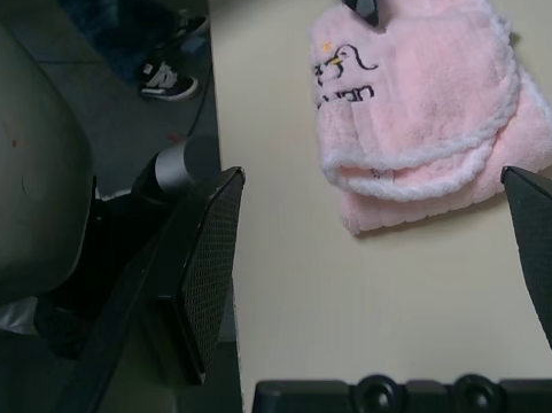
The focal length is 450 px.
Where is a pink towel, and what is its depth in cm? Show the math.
Position in the image: (427, 102)
Edge pixels: (318, 137), (517, 64)
Span in pixels = sqrt((517 - 318)^2 + (137 - 64)^2) = 212 px
Real span: about 13.2 cm
Depth = focal length * real span / span in pixels = 450 * 13.2 / 212 = 28.0 cm
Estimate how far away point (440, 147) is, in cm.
26.9
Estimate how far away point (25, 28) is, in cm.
189.7
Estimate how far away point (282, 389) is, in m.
0.062
